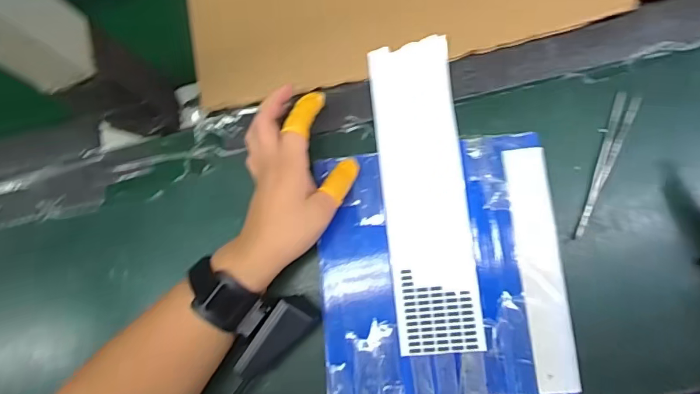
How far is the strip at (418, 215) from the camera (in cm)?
37.4
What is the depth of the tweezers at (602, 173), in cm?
36.0
